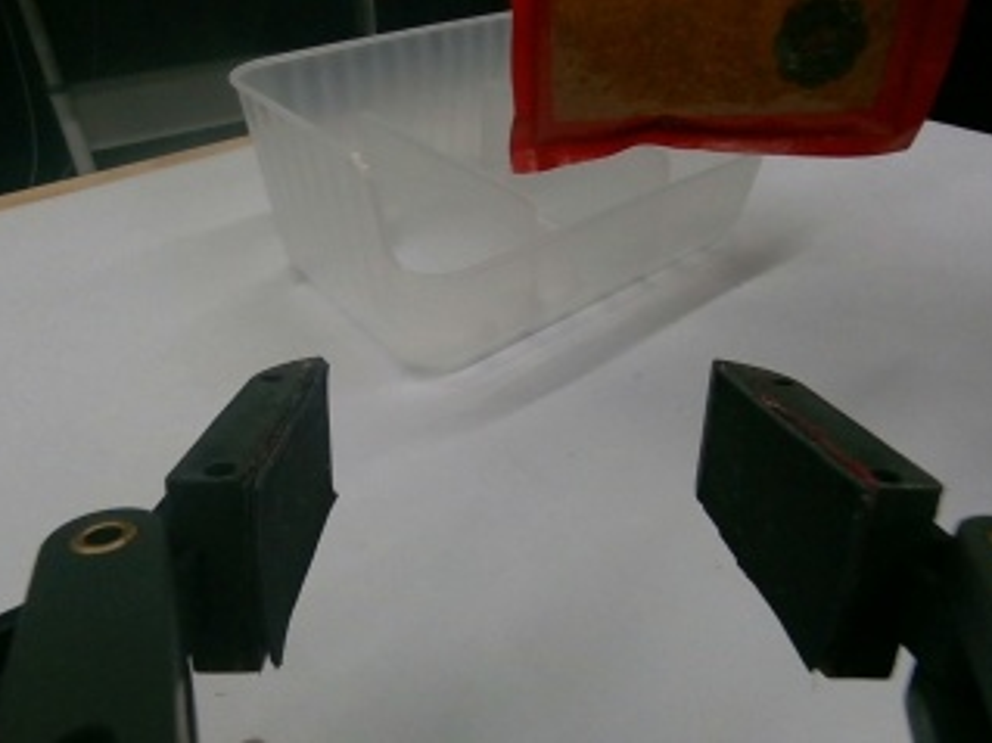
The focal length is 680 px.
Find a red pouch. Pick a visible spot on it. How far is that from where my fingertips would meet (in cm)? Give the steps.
Where the fingertips would meet: pixel (512, 409), depth ≈ 11.2 cm
Red pouch: pixel (791, 76), depth ≈ 24.0 cm
Ahead = object depth - fingertip depth = 24.0 - 11.2 = 12.8 cm
Right of the fingertips ≈ 11.3 cm
Down from the fingertips ≈ -11.2 cm
Distance = sqrt(ahead^2 + right^2 + down^2) = sqrt(12.8^2 + 11.3^2 + (-11.2)^2) = 20.4 cm
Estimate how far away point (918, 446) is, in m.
0.243
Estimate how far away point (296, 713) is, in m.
0.170
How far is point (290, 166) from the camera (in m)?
0.266
